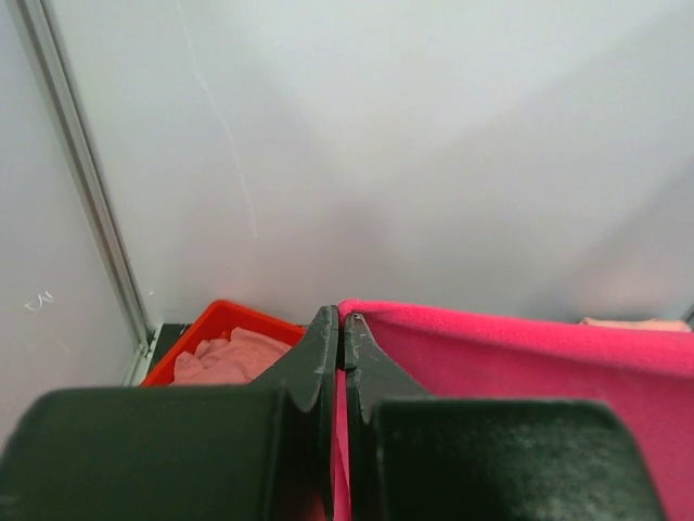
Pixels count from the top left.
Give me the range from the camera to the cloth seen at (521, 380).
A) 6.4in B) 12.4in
A)

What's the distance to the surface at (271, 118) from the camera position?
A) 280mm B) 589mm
B)

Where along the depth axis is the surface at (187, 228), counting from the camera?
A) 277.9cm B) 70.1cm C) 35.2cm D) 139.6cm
B)

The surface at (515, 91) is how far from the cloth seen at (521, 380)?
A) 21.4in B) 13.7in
A)

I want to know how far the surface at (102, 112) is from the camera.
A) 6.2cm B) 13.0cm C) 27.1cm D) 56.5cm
D)

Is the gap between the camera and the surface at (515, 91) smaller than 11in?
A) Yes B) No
B)

